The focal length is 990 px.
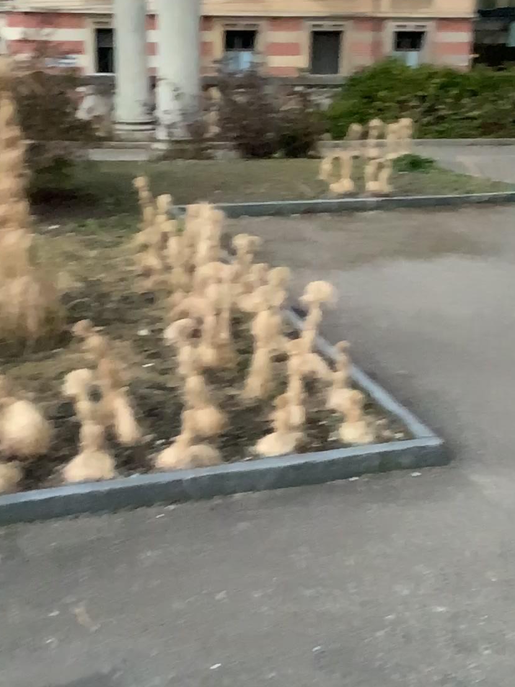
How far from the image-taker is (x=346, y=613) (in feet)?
8.85

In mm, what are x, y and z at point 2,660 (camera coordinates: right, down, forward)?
(-645, 800, 2523)

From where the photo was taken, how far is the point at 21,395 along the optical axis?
3.45m

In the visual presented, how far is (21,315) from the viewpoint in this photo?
462 centimetres

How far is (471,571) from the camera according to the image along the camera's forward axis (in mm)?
2879

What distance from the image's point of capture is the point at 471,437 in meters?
3.83

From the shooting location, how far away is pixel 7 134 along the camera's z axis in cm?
447

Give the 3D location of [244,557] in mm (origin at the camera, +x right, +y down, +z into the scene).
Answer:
(-40, 647, 3004)

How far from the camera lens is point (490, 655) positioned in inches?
97.8

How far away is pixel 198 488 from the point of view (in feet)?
11.2

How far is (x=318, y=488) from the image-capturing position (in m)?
3.45
